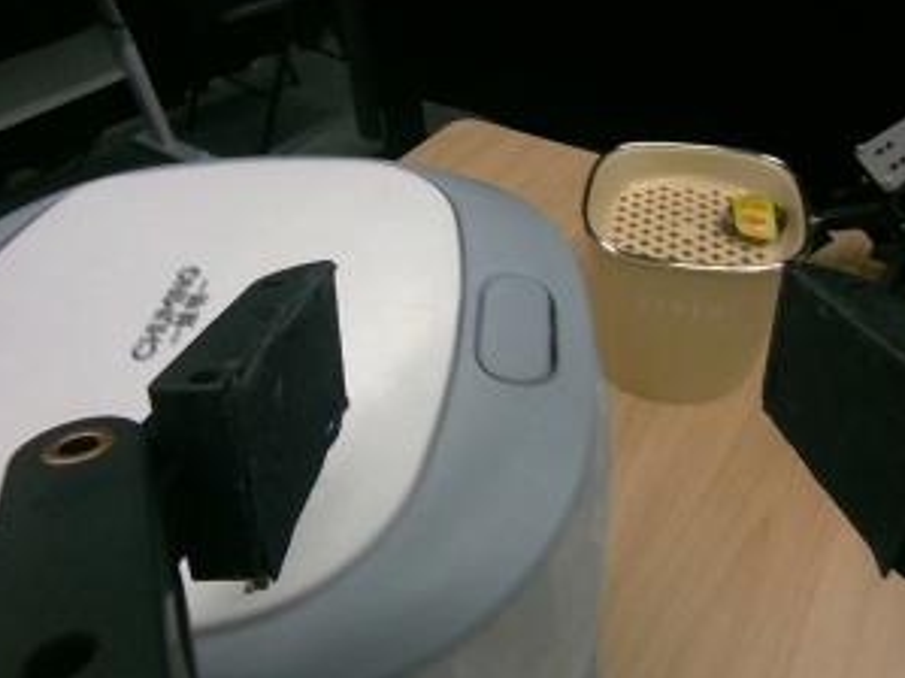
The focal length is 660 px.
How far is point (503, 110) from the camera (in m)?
1.456
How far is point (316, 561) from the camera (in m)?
0.130
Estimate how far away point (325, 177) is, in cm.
22.6
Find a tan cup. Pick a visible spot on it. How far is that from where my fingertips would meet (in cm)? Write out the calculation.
Where the fingertips would meet: pixel (570, 335), depth ~ 11.2 cm
Tan cup: pixel (682, 276), depth ~ 38.7 cm
Forward = object depth - fingertip depth = 38.7 - 11.2 = 27.5 cm
Right of the fingertips ~ 9.0 cm
Down from the fingertips ~ -3.0 cm
Distance = sqrt(forward**2 + right**2 + down**2) = sqrt(27.5**2 + 9.0**2 + (-3.0)**2) = 29.1 cm
